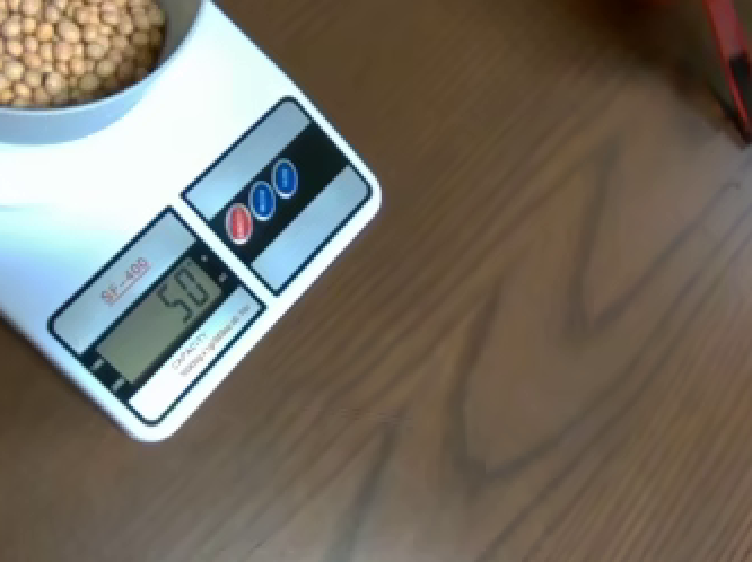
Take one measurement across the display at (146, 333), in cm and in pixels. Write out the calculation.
Physical size ≈ 5.1 cm
Opposite edges: (114, 366), (206, 274)
Apparent size = √((206 - 114)² + (366 - 274)²) = 130 px
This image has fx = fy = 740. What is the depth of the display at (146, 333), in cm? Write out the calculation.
Depth = focal length × physical size / apparent size = 740 × 5.1 / 130 = 29.0 cm
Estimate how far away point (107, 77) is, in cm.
25.3
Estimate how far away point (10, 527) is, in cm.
27.0
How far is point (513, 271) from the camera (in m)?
0.348
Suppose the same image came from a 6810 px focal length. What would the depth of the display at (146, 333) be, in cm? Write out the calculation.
Depth = focal length × physical size / apparent size = 6810 × 5.1 / 130 = 267.2 cm
